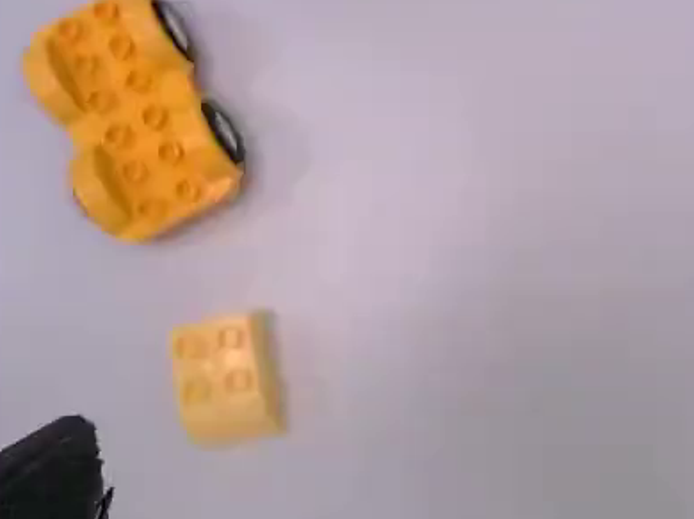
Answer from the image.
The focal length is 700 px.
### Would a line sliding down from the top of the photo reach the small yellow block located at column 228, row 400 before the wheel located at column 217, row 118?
no

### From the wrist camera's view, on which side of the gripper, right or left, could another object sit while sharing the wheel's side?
left

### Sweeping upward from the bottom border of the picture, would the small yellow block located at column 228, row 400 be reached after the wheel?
no

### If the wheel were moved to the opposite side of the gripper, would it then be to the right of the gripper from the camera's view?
yes

